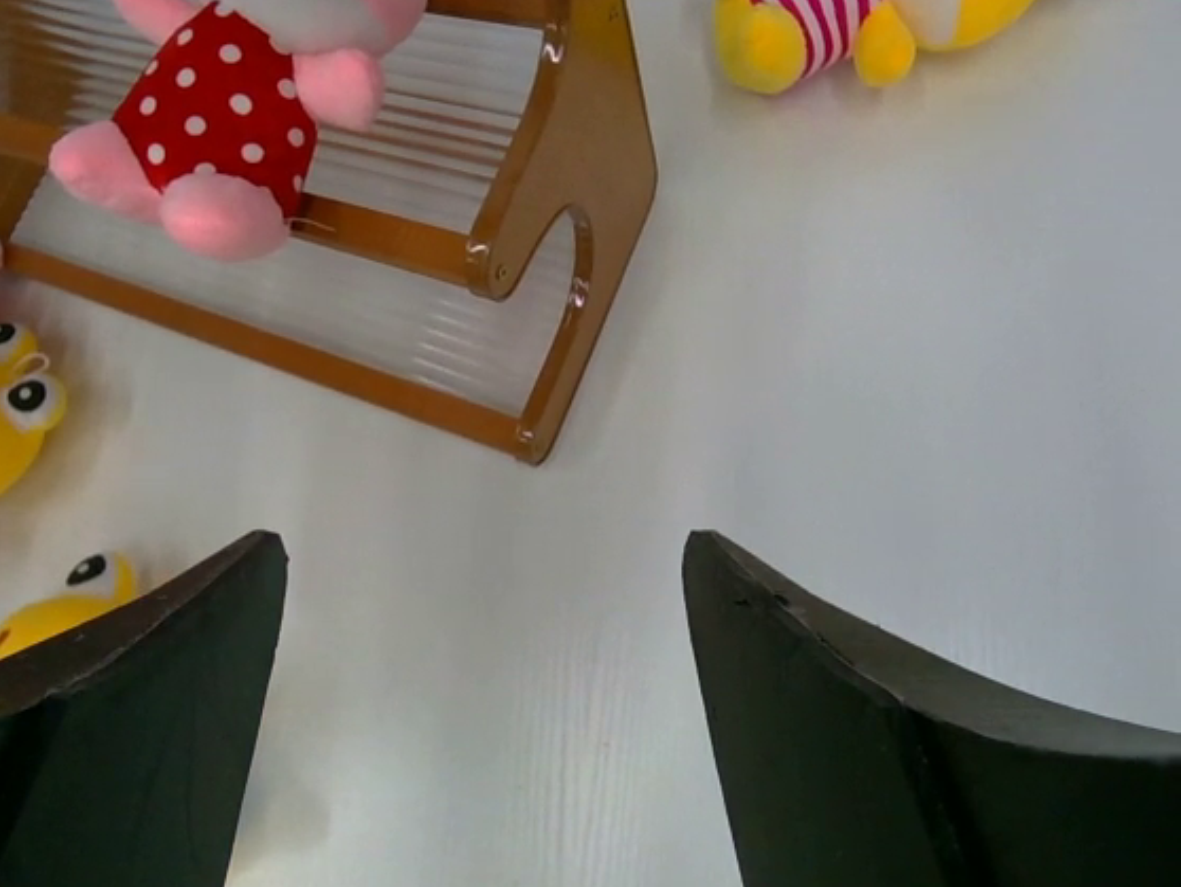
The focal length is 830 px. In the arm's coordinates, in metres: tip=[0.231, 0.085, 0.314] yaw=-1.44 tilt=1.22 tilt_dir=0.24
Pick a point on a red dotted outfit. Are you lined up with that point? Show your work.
Red dotted outfit: pixel (214, 109)
Spot straight below the gripper: (655, 656)
Error right in the image ~ -0.136 m
Error up in the image ~ 0.193 m
Image right, in the arm's axes = (cos(yaw), sin(yaw)) = (cos(-1.44), sin(-1.44)) = (0.130, -0.991)
Image up, in the arm's axes = (-sin(yaw), cos(yaw)) = (0.991, 0.130)
Move = error right * image right + error up * image up = -0.136 * (0.130, -0.991) + 0.193 * (0.991, 0.130) = (0.174, 0.160) m
New position = tip + move = (0.231, 0.085) + (0.174, 0.160) = (0.405, 0.245) m
Distance to move = sqrt(0.174**2 + 0.160**2) = 0.236 m
Lined up (within 0.02 m)? 0.236 >= 0.02, so no
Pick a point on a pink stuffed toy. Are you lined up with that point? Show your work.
Pink stuffed toy: pixel (204, 149)
Spot straight below the gripper: (655, 656)
Error right in the image ~ -0.141 m
Error up in the image ~ 0.178 m
Image right, in the arm's axes = (cos(yaw), sin(yaw)) = (cos(-1.44), sin(-1.44)) = (0.130, -0.991)
Image up, in the arm's axes = (-sin(yaw), cos(yaw)) = (0.991, 0.130)
Move = error right * image right + error up * image up = -0.141 * (0.130, -0.991) + 0.178 * (0.991, 0.130) = (0.158, 0.163) m
New position = tip + move = (0.231, 0.085) + (0.158, 0.163) = (0.389, 0.248) m
Distance to move = sqrt(0.158**2 + 0.163**2) = 0.227 m
Lined up (within 0.02 m)? 0.227 >= 0.02, so no
